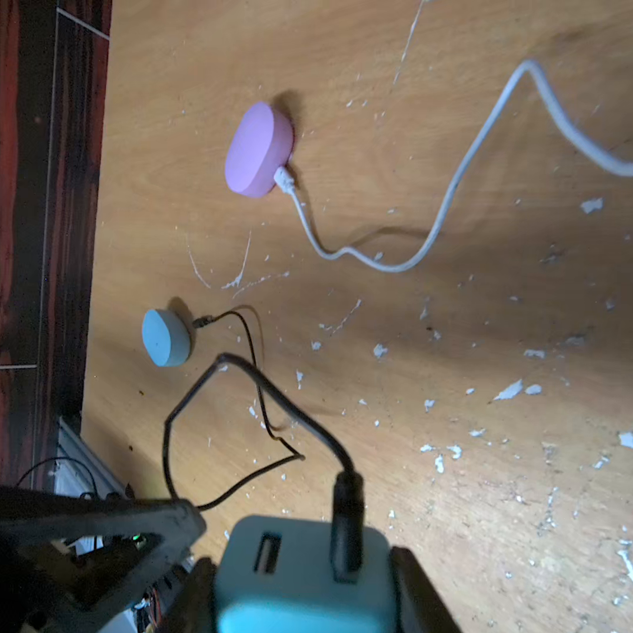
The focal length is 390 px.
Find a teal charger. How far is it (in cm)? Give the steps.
Position in the image: (303, 630)
Edge pixels: (215, 610), (397, 612)
Apparent size = √((397 − 215)² + (612 − 610)²) = 182 px
Real size ≈ 3.3 cm
Distance from the camera = focal length × real size ÷ apparent size = 390 × 3.3 ÷ 182 = 7.1 cm
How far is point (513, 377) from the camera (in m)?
0.187
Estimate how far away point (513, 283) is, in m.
0.187
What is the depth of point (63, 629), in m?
0.141
